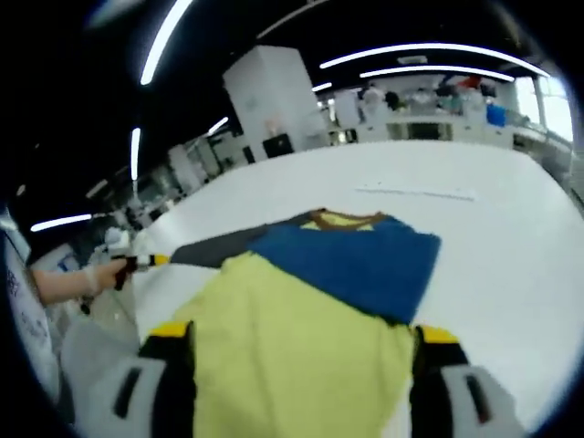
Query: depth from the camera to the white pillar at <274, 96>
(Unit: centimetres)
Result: 226.7 centimetres
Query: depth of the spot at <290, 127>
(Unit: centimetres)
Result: 253.0 centimetres
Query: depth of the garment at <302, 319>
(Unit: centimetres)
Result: 20.5 centimetres
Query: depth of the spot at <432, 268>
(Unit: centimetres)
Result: 19.6 centimetres
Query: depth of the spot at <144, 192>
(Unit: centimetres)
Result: 401.9 centimetres
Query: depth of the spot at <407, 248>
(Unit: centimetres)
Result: 23.4 centimetres
